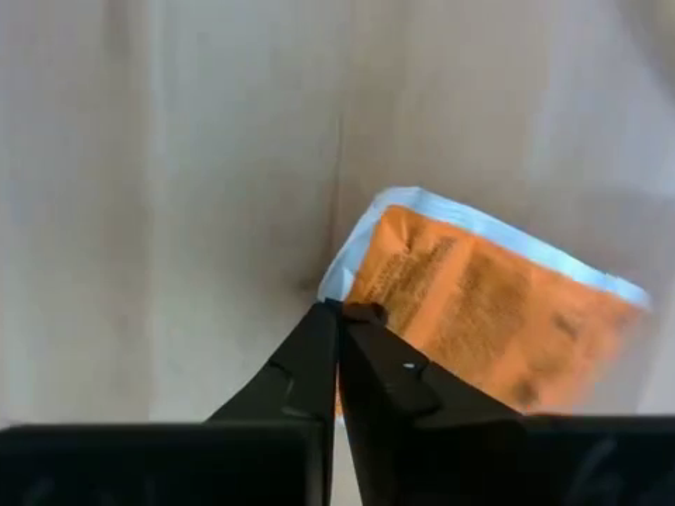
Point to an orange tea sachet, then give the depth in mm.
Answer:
(491, 326), 121 mm

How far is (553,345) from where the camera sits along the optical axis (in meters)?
0.123

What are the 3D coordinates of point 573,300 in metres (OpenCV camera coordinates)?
(0.059, 0.012, 0.121)

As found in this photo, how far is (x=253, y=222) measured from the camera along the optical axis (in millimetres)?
115

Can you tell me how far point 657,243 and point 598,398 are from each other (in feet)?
0.145

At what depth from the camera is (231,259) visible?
11.7cm

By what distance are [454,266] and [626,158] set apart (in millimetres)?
48

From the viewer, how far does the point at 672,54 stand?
4.27 inches

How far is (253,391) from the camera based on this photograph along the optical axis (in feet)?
0.211

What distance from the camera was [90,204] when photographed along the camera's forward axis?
0.366ft

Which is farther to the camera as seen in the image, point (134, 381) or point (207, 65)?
point (134, 381)

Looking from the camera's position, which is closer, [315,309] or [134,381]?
[315,309]

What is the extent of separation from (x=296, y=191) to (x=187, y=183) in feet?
0.089

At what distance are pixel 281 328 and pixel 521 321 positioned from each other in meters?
0.062

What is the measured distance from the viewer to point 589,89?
110 mm

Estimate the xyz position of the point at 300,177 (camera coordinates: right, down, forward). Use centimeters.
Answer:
(-0.9, -1.9, 11.2)

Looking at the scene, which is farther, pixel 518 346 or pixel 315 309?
pixel 518 346

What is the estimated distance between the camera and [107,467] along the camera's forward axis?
34 millimetres
